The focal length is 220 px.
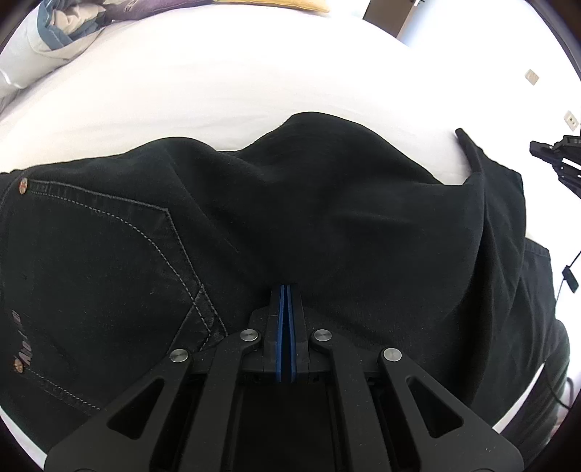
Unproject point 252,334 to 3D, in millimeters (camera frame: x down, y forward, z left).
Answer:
(38, 81, 14)

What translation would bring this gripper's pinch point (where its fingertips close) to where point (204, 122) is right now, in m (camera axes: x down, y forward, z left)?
(-0.169, 0.097, 0.097)

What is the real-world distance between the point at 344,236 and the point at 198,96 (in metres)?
0.265

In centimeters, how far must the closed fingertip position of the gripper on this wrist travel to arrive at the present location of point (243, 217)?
5.6

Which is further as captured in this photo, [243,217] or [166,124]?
[166,124]

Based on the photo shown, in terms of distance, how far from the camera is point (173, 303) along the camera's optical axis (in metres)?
0.115

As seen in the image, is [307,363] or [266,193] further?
[266,193]

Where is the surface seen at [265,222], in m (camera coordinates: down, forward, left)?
(-0.009, 0.142, 0.014)

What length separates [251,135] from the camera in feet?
0.755

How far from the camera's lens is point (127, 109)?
0.712 feet

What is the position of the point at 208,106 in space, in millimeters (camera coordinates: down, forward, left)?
(-165, 238, 100)

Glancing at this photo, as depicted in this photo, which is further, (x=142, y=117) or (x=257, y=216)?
(x=142, y=117)

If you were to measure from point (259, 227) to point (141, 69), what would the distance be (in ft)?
1.323

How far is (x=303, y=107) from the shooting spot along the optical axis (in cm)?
25.3

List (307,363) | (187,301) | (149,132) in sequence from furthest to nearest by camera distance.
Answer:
(149,132) > (187,301) > (307,363)

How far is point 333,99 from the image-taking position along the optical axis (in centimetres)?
27.0

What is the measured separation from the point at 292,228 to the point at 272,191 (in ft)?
0.090

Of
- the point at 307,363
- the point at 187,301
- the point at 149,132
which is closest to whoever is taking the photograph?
the point at 307,363

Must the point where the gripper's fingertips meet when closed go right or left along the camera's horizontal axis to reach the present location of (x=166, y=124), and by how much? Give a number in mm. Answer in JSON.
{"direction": "left", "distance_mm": 146}

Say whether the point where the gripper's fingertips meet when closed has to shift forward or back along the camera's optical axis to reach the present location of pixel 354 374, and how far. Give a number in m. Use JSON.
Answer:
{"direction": "back", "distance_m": 0.073}

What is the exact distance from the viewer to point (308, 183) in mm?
153

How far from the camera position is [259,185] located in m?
0.147

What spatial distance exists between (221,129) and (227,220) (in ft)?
0.478

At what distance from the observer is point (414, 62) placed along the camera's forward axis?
1.332 ft

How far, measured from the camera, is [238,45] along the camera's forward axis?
1.025 ft

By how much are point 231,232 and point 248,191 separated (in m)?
0.029

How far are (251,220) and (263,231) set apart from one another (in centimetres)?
1.1
